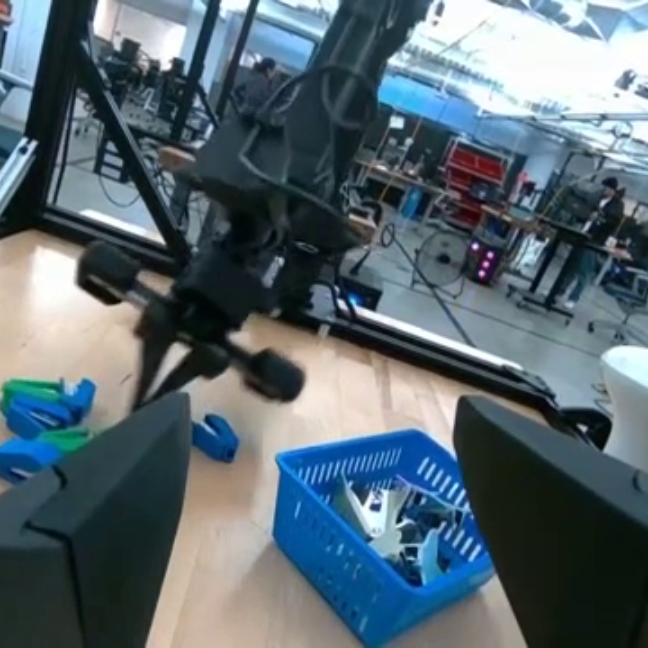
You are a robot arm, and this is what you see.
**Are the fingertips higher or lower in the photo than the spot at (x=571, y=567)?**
higher

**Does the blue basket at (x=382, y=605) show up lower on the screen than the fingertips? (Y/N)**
Y

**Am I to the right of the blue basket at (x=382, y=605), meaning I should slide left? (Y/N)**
N

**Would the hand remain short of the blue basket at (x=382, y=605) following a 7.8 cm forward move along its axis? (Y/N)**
Y

